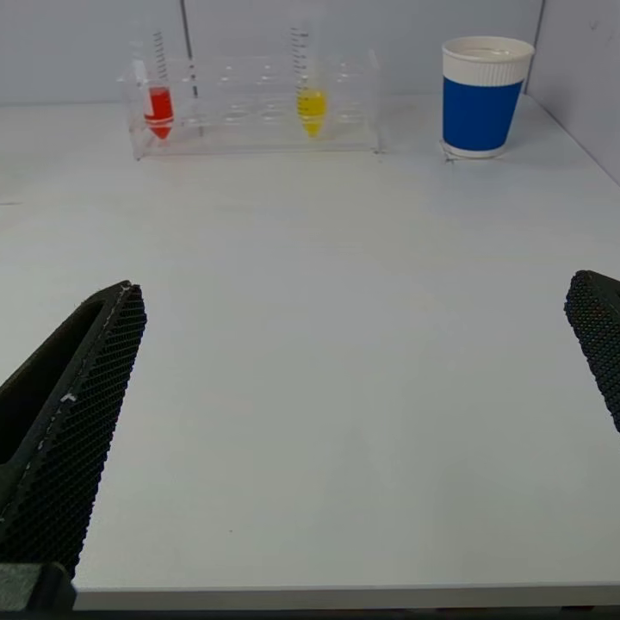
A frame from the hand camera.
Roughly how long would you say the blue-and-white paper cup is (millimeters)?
approx. 108 millimeters
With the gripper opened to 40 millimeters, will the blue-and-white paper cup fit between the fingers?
no
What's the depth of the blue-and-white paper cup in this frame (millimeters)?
approx. 448 millimeters
